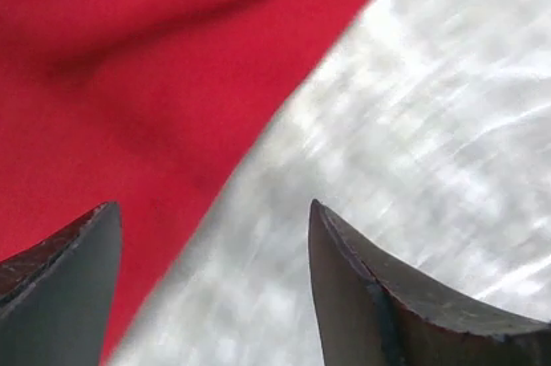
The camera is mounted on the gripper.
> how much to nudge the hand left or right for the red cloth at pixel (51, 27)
left: 72 mm
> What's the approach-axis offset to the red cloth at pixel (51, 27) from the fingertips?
101 mm
